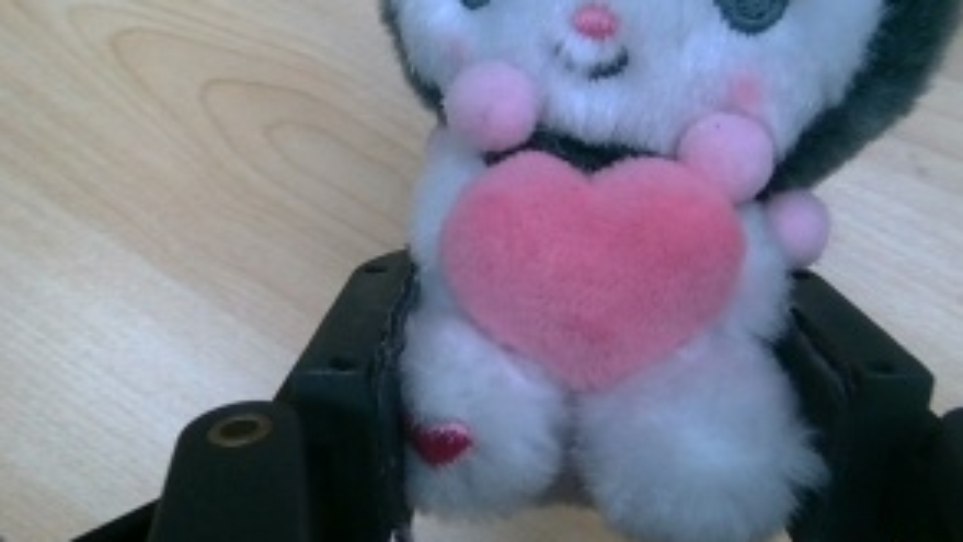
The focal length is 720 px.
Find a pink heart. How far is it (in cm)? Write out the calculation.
Pixel: (593, 257)
Opposite edges: (477, 183), (704, 324)
Apparent size = sqrt((704 - 477)^2 + (324 - 183)^2) = 267 px
Real size: about 2.9 cm
Depth = focal length * real size / apparent size = 720 * 2.9 / 267 = 7.8 cm
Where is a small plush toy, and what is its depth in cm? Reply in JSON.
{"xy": [668, 41], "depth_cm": 7.6}
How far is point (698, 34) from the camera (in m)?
0.08
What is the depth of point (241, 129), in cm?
18.9
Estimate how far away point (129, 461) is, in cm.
17.9
